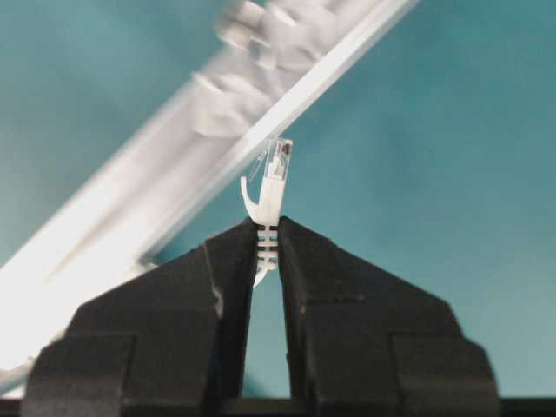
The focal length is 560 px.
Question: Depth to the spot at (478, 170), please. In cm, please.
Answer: 21.6 cm.

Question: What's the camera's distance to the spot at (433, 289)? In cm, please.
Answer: 21.8 cm.

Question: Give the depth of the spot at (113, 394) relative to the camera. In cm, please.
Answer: 6.8 cm.

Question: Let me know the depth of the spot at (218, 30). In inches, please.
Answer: 8.7 in.

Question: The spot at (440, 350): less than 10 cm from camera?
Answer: Yes.

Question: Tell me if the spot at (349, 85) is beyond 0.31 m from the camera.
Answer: No.

